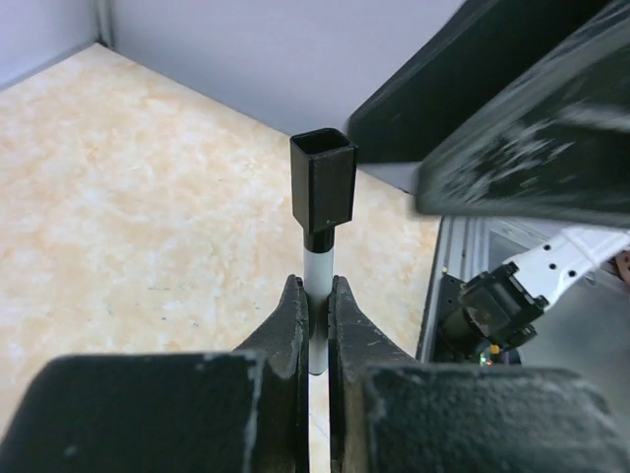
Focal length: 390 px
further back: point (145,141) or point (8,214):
point (145,141)
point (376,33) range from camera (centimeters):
58.3
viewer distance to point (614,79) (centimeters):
7.1
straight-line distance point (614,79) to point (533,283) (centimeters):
39.5
